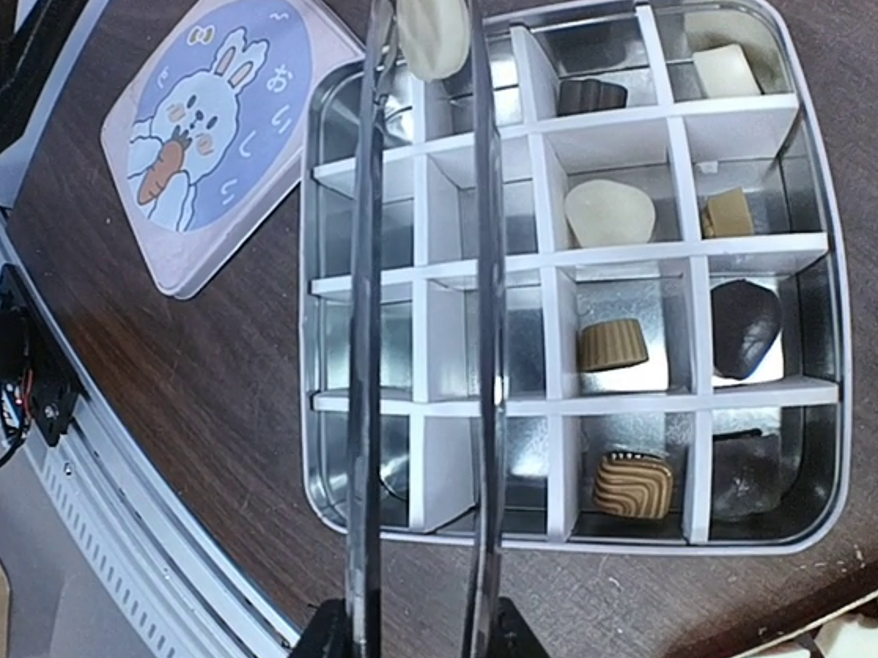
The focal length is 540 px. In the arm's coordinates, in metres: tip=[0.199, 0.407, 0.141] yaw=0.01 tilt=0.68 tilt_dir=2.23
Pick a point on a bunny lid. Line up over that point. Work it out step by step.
Bunny lid: at (203, 134)
Going straight down, the gripper lands at: (520, 530)
Offset right in the picture ≈ -0.193 m
Offset up in the picture ≈ 0.200 m
Picture right, in the arm's axes = (cos(yaw), sin(yaw)) = (cos(0.01), sin(0.01)) = (1.000, 0.010)
Picture up, in the arm's axes = (-sin(yaw), cos(yaw)) = (-0.010, 1.000)
Move = offset right × picture right + offset up × picture up = -0.193 × (1.000, 0.010) + 0.200 × (-0.010, 1.000) = (-0.195, 0.198) m
New position = tip + move = (0.199, 0.407) + (-0.195, 0.198) = (0.004, 0.605) m
Length of the move = √((-0.195)² + 0.198²) = 0.278 m
Lined up before the move (within 0.02 m)? 0.278 ≥ 0.02, so no
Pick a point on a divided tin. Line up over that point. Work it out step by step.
Divided tin: at (825, 353)
Going straight down, the gripper lands at: (520, 530)
Offset right in the picture ≈ 0.102 m
Offset up in the picture ≈ 0.051 m
Picture right, in the arm's axes = (cos(yaw), sin(yaw)) = (cos(0.01), sin(0.01)) = (1.000, 0.010)
Picture up, in the arm's axes = (-sin(yaw), cos(yaw)) = (-0.010, 1.000)
Move = offset right × picture right + offset up × picture up = 0.102 × (1.000, 0.010) + 0.051 × (-0.010, 1.000) = (0.101, 0.052) m
New position = tip + move = (0.199, 0.407) + (0.101, 0.052) = (0.300, 0.459) m
Length of the move = √(0.101² + 0.052²) = 0.114 m
Lined up before the move (within 0.02 m)? 0.114 ≥ 0.02, so no
